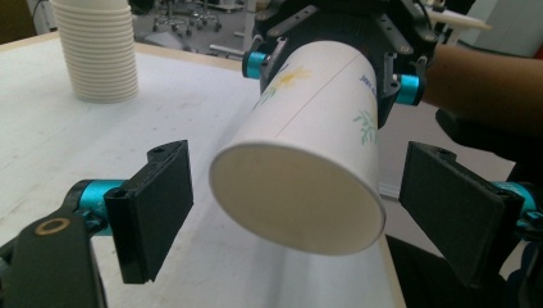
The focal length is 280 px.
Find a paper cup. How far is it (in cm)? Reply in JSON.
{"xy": [295, 181], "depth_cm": 9.1}
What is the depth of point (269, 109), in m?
0.10
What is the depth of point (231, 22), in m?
3.86
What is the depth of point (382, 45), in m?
0.17
